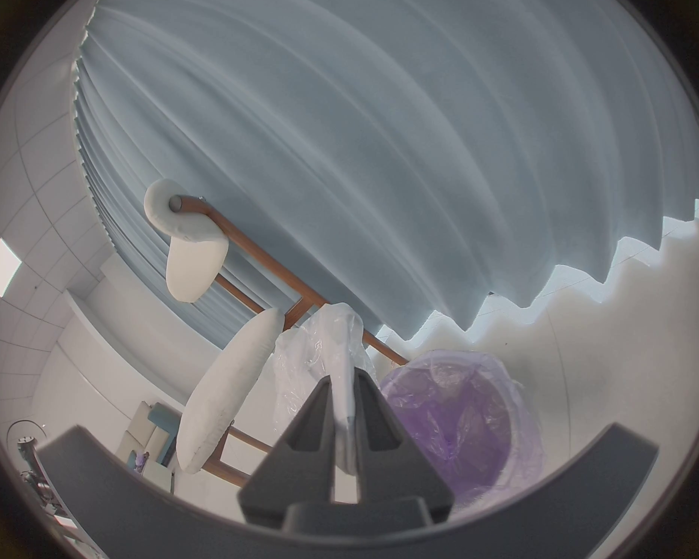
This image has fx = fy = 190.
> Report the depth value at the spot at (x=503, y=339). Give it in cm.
39 cm
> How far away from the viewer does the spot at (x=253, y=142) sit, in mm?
356 mm
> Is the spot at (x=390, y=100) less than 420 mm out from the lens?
yep
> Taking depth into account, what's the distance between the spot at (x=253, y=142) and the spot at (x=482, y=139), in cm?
45 cm
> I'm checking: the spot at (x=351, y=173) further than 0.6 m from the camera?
nope
